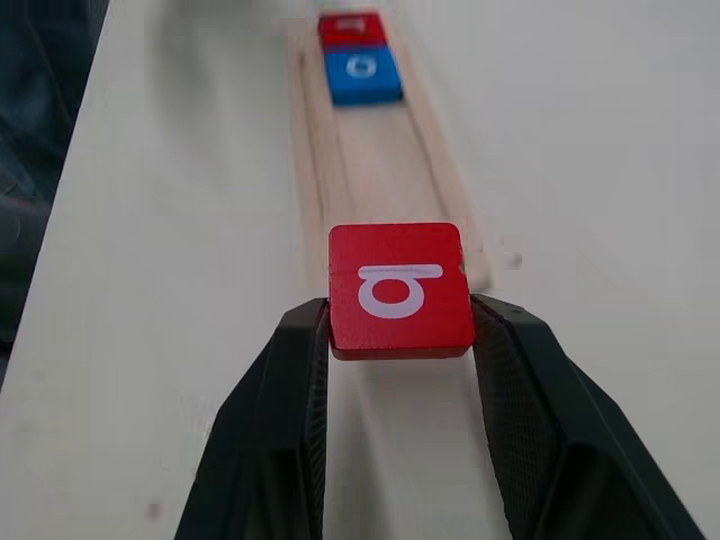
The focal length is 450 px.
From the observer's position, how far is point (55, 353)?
13.6cm

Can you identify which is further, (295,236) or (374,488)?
(295,236)

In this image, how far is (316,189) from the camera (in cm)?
16.7

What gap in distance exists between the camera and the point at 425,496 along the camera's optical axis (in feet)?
0.378

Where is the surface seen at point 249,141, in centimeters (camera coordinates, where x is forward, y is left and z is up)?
(18.3, 4.3, 5.3)

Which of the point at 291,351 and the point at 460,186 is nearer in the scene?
the point at 291,351

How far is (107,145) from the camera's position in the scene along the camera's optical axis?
7.20 inches

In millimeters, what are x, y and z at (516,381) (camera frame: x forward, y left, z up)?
(71, -26, -18)

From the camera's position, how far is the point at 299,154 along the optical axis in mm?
176

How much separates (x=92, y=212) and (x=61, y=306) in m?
0.040

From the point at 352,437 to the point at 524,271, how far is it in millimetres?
82

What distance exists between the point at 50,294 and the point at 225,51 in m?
0.139

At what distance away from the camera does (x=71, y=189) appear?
170 millimetres

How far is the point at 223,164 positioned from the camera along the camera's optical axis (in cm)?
17.6

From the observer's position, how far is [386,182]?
0.169 m

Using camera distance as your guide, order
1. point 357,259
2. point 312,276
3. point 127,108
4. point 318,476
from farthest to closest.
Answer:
point 127,108
point 312,276
point 357,259
point 318,476

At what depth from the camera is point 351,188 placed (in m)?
0.168

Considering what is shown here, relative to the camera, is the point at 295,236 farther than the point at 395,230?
Yes

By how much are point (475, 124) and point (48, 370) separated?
183 millimetres

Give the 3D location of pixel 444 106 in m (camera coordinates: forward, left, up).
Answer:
(0.198, -0.041, 0.073)

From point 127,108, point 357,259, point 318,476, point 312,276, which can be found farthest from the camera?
point 127,108

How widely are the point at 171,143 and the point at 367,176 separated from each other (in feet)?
0.273

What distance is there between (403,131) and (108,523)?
0.165 meters
